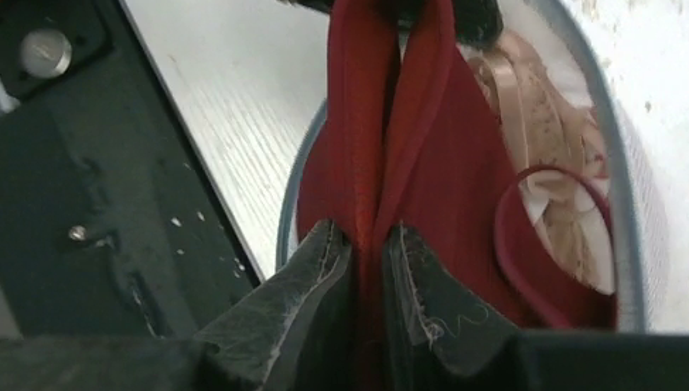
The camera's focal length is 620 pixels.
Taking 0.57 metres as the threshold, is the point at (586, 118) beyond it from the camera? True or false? false
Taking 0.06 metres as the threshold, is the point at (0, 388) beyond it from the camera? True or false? false
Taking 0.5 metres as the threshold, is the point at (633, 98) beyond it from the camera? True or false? false
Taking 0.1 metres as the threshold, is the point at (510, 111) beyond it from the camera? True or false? true
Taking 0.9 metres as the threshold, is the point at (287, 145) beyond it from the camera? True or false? false
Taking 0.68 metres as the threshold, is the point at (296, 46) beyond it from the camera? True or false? false
